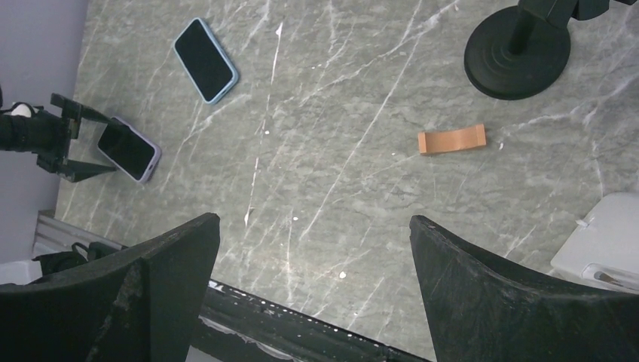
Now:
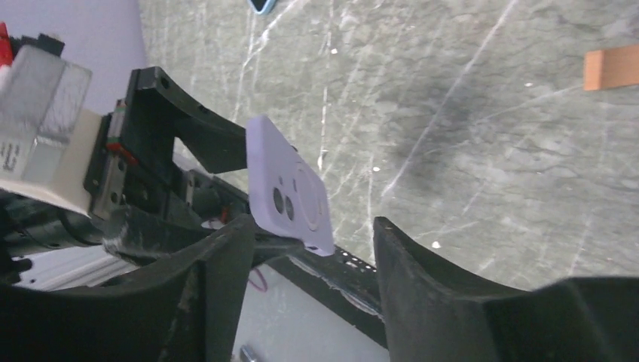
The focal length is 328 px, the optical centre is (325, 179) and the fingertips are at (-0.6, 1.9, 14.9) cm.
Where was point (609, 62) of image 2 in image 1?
[428, 140]
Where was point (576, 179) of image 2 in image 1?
[424, 209]
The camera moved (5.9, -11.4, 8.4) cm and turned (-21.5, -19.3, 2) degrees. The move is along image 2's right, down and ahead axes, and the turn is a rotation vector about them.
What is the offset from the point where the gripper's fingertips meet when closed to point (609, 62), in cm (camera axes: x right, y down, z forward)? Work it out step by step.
In image 1: (428, 140)
Lens distortion: small
Corrected for the turn = (428, 140) rotated by (21.5, 19.3, -2) degrees = (595, -31)
Parallax in y = -31 - 62 = -93 px
Pixels from centre = -31 - 179 = -210 px
Depth = (focal length · move down - pixels from centre · move ahead) / parallax = (328 · (-11.4) - (-210) · 8.4) / (-93) = (-3739.2 - (-1764)) / (-93) = -1975.2 / (-93) = 21.2 cm
Right of the camera ≈ 18.6 cm
Down from the camera ≈ -7.7 cm
Offset = (right, down, depth) - fingertips = (18.6, -7.7, 21.2) - (-0.6, 1.9, 14.9) = (19.2, -9.6, 6.3) cm
Between the fingers? no
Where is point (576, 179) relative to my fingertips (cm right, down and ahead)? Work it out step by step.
In image 1: (424, 209)
Lens distortion: small
Corrected for the turn = (424, 209) rotated by (21.5, 19.3, -2) degrees = (572, 69)
Parallax in y = 69 - 179 = -110 px
Pixels from centre = 69 - 179 = -110 px
Depth = (focal length · move down - pixels from centre · move ahead) / parallax = (328 · (-11.4) - (-110) · 8.4) / (-110) = (-3739.2 - (-924)) / (-110) = -2815.2 / (-110) = 25.6 cm
Right of the camera ≈ 19.8 cm
Down from the camera ≈ 0.0 cm
Offset = (right, down, depth) - fingertips = (19.8, 0.0, 25.6) - (-0.6, 1.9, 14.9) = (20.4, -1.9, 10.7) cm
Between the fingers? no
